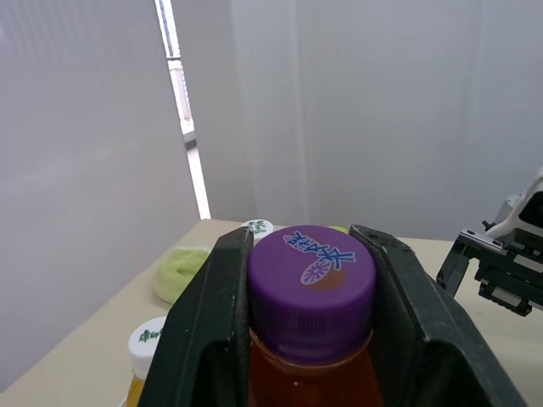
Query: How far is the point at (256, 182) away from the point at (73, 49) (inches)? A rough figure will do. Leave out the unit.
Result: 21
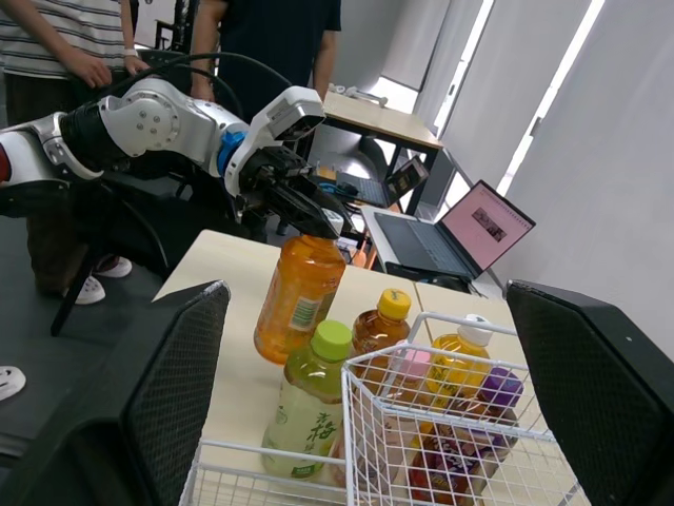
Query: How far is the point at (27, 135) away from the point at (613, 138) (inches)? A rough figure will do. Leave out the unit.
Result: 45
